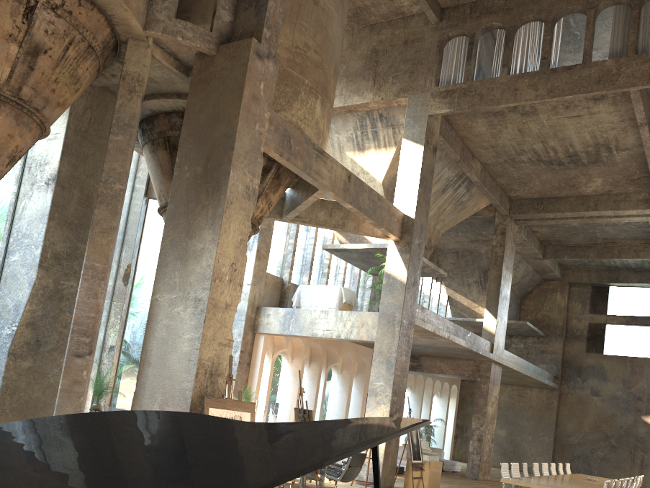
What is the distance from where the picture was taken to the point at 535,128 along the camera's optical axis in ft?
54.6

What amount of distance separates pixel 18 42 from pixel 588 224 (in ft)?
64.8

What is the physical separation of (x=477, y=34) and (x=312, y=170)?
6.39m

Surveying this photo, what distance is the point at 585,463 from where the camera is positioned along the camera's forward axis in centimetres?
2625

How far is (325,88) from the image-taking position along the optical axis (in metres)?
12.5

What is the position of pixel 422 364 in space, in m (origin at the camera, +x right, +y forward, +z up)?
(3.36, 21.52, -4.15)

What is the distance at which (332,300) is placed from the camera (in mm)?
16728

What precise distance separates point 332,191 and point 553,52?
6.29 m

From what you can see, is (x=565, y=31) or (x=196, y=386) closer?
(x=196, y=386)

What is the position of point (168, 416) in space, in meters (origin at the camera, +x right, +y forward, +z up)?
(-0.51, 2.01, -0.56)

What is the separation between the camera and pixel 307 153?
11768mm

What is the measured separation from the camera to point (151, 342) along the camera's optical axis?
861 cm

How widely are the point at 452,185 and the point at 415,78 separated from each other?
4.52 metres

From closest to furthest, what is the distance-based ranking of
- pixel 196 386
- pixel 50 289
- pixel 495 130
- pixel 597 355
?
1. pixel 196 386
2. pixel 50 289
3. pixel 495 130
4. pixel 597 355

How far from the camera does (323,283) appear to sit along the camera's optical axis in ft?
65.4

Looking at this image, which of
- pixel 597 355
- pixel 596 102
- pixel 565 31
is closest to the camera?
pixel 596 102

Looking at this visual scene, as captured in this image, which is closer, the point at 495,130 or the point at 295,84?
the point at 295,84

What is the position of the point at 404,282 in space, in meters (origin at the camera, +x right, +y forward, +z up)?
(1.83, 14.58, -0.90)

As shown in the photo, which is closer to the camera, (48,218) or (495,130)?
(48,218)

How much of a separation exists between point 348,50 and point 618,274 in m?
17.2

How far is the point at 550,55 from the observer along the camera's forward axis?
14.6 m

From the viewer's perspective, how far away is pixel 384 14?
16896mm

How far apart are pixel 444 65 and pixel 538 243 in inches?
450
